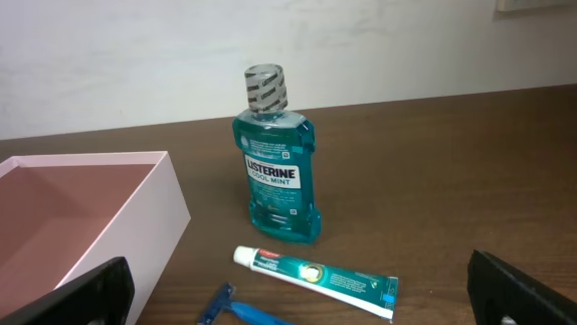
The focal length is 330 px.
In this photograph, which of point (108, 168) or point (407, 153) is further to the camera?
point (407, 153)

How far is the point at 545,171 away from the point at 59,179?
1.854 feet

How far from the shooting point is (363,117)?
564mm

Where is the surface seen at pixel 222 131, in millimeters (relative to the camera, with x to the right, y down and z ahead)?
(-116, -56, 577)

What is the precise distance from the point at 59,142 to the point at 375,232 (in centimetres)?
61.1

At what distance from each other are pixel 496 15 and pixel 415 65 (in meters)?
0.14

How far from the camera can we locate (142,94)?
0.61m

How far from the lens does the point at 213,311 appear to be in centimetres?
27.5

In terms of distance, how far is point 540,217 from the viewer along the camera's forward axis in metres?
0.32

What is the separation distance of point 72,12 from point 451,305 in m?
0.67

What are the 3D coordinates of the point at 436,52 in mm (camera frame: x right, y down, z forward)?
(256, -190, 557)

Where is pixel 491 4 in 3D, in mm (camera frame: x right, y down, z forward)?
(325, -253, 512)

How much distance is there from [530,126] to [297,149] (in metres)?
0.41

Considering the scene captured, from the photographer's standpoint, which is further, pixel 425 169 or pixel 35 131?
pixel 35 131

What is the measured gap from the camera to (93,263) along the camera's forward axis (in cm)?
23.3

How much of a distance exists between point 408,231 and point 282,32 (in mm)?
386

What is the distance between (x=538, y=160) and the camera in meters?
0.40

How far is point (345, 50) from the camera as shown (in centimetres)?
56.0

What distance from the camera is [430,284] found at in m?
0.28

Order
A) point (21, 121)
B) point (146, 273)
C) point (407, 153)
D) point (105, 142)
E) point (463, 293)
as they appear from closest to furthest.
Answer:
1. point (463, 293)
2. point (146, 273)
3. point (407, 153)
4. point (105, 142)
5. point (21, 121)

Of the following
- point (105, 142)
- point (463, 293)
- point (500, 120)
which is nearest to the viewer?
point (463, 293)

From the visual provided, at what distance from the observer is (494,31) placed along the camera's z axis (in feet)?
1.75

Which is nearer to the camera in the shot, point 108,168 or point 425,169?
point 108,168
